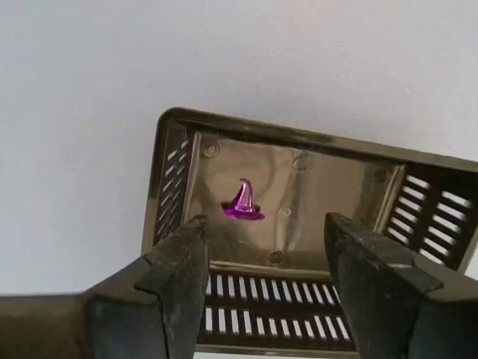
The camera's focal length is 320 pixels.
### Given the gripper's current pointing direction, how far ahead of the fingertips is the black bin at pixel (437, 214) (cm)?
5.5 cm

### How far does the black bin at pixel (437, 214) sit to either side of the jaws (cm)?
right by 9.4 cm

